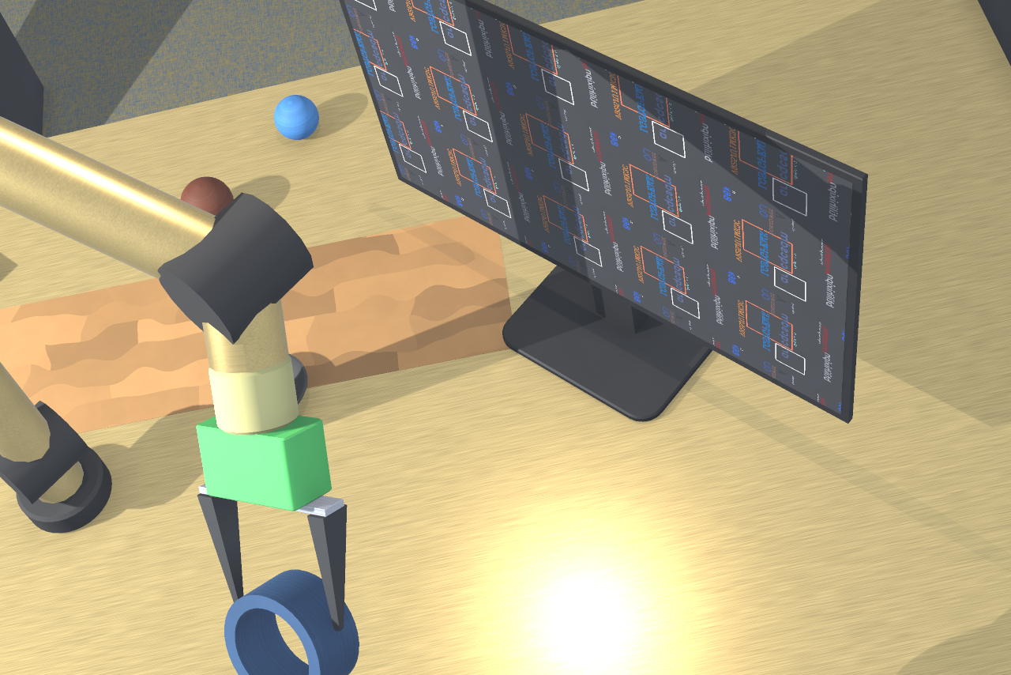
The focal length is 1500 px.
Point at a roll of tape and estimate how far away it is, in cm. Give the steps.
Location: (306, 616)
Edge pixels: (225, 622), (354, 622)
Span in pixels = 354 − 225 = 129 px
True span ≈ 10.4 cm
Distance = focal length × true span / span in pixels = 1500 × 10.4 / 129 = 120.9 cm
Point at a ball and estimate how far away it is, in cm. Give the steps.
Location: (296, 117)
Edge pixels: (274, 117), (318, 117)
Span in pixels = 318 − 274 = 44 px
True span ≈ 5.7 cm
Distance = focal length × true span / span in pixels = 1500 × 5.7 / 44 = 194.3 cm
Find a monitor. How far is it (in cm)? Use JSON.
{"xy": [623, 205], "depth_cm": 148.3}
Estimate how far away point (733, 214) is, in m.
1.363
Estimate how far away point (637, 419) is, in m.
1.642
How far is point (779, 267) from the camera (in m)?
1.378
